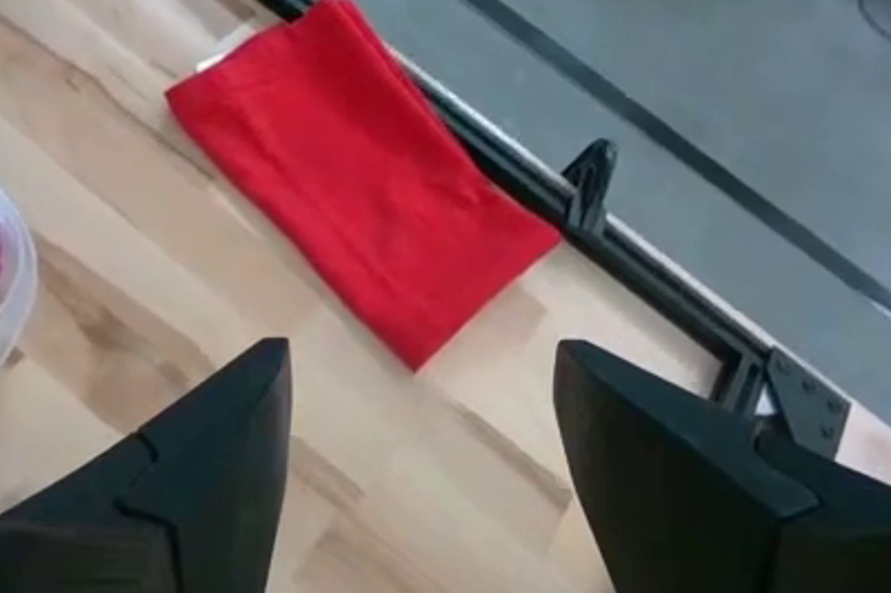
Robot self-check: advance 65 centimeters in gripper direction; still short of the black frame rail at x=645, y=260? Reply YES or NO.

NO.

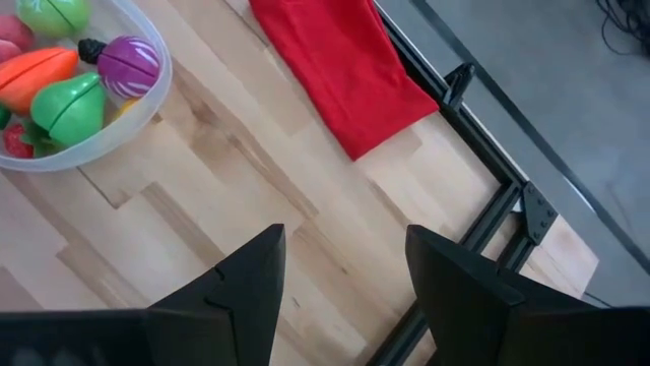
Robot self-check: advance 10 centimeters in gripper direction; still short of the tupperware at x=96, y=143? Reply YES or NO.

YES.

